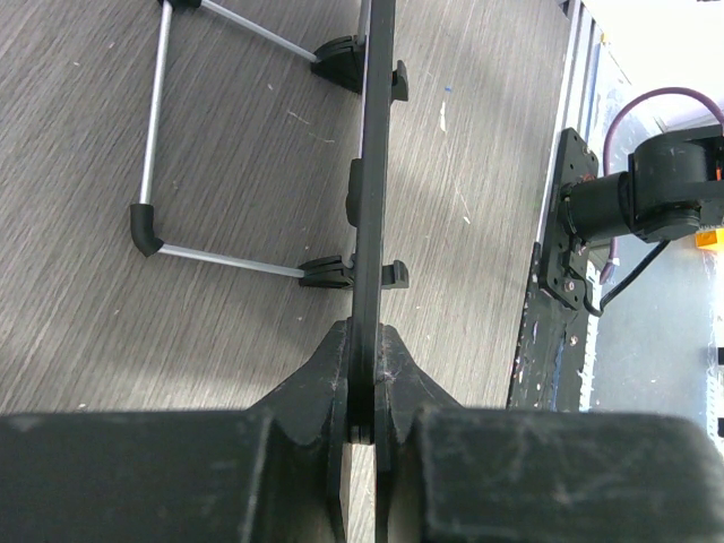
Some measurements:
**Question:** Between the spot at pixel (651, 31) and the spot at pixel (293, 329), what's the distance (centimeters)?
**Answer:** 64.1 centimeters

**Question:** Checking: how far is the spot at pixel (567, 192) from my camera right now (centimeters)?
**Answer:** 50.3 centimeters

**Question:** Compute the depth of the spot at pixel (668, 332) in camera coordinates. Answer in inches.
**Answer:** 25.8 inches

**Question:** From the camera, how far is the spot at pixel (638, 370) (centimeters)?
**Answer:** 58.0 centimeters

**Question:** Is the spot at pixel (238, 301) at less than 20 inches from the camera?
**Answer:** yes

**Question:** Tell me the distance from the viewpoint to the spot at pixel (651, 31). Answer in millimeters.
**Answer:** 629 millimeters

